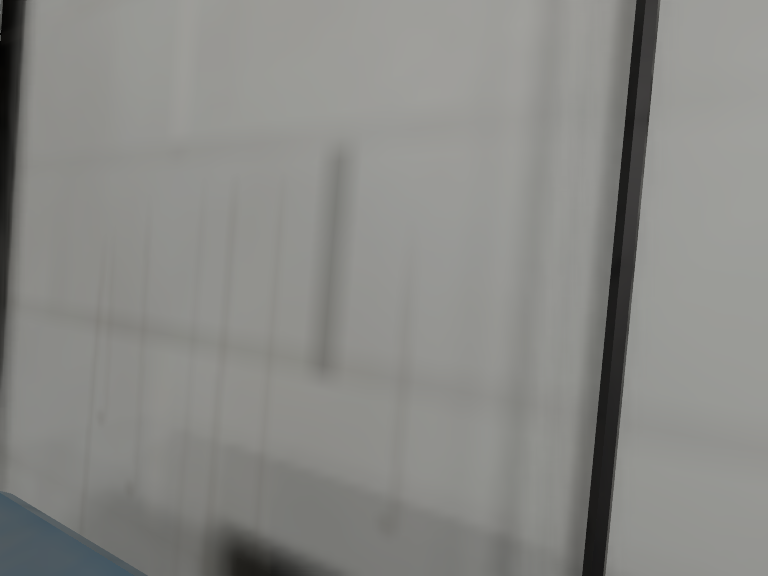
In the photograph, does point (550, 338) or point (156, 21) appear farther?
point (156, 21)

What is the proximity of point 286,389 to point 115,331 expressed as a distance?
0.804 feet

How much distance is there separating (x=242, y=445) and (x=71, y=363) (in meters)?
0.283

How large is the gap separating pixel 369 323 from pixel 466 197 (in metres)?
0.122

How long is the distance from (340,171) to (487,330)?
0.175 metres

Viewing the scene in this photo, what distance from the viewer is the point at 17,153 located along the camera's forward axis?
0.428 meters

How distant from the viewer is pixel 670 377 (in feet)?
0.582

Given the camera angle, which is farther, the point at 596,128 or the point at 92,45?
the point at 92,45

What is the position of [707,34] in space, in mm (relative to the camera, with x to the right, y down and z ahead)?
(188, -148, 174)

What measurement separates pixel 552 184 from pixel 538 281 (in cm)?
6.5

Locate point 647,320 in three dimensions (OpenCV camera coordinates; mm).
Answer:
(160, 20, 181)

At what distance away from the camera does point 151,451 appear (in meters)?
0.327

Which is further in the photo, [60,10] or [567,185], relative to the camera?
[60,10]

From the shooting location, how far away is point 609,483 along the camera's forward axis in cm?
15.0

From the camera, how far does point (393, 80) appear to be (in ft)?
0.781

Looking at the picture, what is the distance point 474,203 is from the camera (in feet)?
0.709

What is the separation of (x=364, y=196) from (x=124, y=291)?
31.2 centimetres

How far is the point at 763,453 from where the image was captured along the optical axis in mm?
163

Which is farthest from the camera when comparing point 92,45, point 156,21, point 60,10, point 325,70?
point 60,10

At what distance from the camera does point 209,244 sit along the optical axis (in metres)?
0.302

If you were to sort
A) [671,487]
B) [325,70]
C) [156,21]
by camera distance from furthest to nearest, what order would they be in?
[156,21] → [325,70] → [671,487]

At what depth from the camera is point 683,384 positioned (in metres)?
0.175

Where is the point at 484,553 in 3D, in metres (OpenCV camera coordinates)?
(0.071, 0.188, 0.211)
